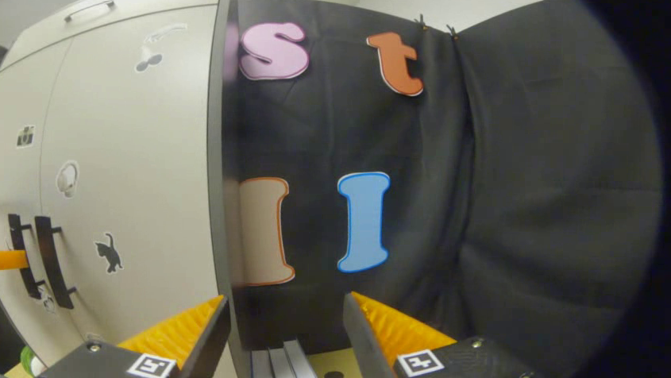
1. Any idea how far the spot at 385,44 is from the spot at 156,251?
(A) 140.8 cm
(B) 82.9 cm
B
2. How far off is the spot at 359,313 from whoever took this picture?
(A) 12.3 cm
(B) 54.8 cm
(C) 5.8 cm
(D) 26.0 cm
A
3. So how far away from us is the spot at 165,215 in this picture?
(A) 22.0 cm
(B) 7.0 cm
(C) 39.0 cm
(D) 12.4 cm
A
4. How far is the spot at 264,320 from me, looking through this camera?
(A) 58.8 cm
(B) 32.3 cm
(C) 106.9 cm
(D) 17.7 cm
A
